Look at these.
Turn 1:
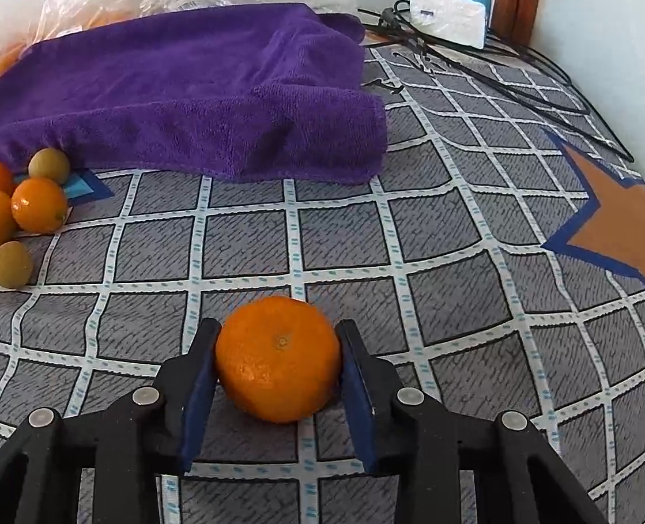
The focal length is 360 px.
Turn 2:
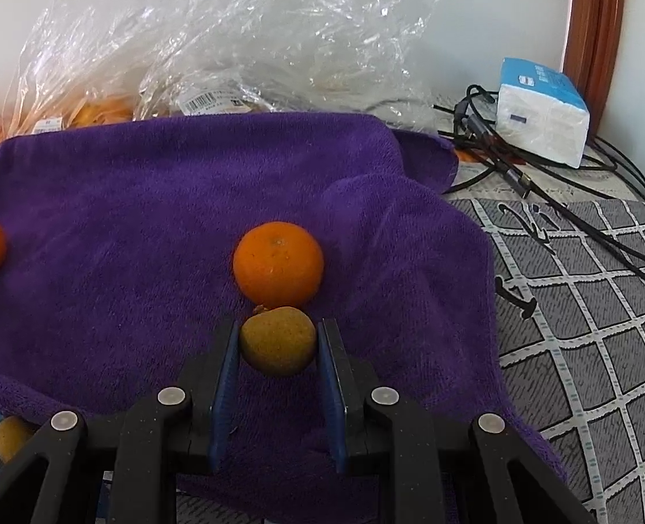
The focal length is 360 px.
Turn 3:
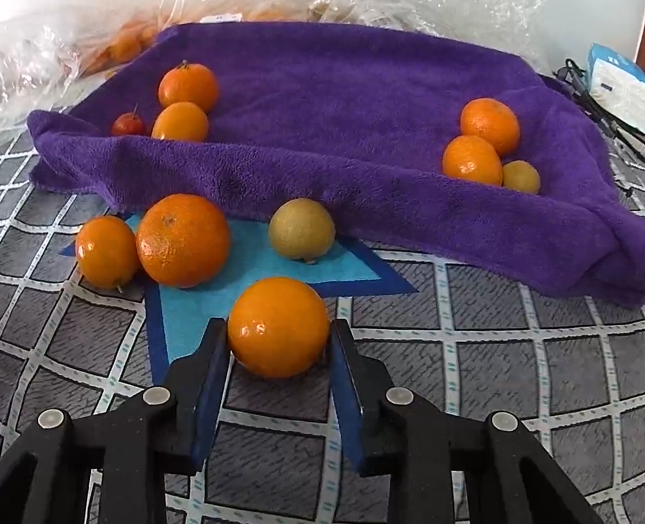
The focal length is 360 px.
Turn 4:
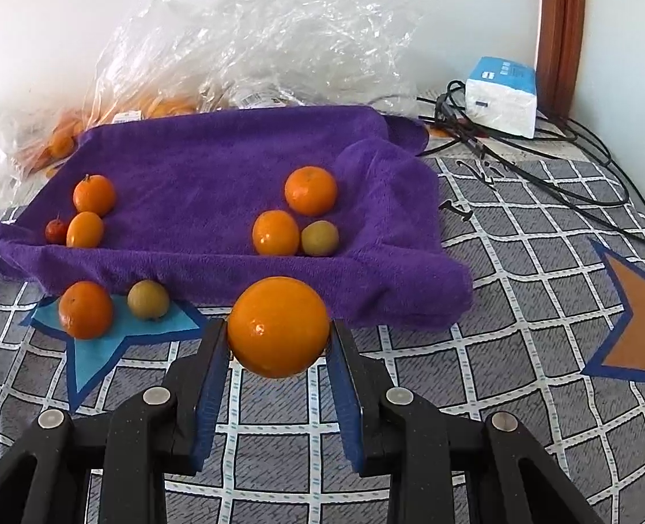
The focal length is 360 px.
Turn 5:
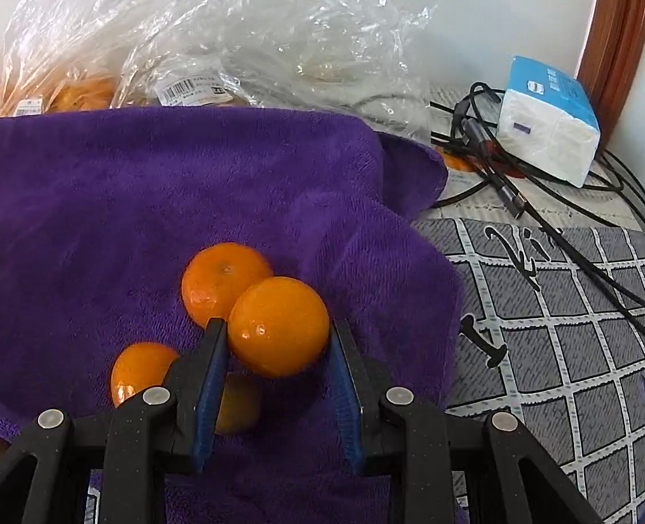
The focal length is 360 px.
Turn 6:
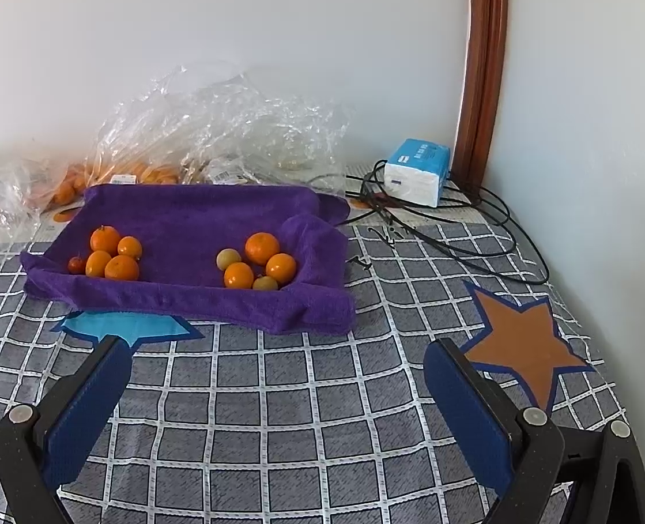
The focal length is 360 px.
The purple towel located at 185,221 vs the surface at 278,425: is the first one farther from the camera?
Yes

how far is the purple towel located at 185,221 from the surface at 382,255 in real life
About 266mm apart.

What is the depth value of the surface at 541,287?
It's about 412mm away.

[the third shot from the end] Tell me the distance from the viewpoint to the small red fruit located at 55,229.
It's roughly 250mm from the lens.

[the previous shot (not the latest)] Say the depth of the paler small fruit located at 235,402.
The paler small fruit located at 235,402 sits about 110mm away.

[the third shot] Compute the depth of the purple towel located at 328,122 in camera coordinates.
The purple towel located at 328,122 sits about 213mm away.

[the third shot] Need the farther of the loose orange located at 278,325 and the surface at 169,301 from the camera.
It's the surface at 169,301.

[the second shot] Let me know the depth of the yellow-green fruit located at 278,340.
108mm or so.

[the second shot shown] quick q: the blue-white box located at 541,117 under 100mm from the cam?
No

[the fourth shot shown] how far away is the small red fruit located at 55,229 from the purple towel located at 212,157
Close to 172mm.

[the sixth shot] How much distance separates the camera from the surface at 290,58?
Around 525mm.

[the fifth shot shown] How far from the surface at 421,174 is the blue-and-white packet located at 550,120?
Close to 132mm.

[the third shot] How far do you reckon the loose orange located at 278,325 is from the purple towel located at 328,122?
153mm

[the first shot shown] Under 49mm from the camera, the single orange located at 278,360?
No

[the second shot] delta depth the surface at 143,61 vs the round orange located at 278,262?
Just about 128mm.

